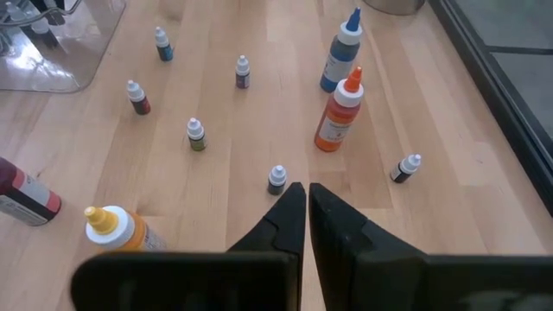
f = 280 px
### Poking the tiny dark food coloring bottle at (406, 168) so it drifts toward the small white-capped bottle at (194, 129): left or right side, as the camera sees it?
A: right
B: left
A

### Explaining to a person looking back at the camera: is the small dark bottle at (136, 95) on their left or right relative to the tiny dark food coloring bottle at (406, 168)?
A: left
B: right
B

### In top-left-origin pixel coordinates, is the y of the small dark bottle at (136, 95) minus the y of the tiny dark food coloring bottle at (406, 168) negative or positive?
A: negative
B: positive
A

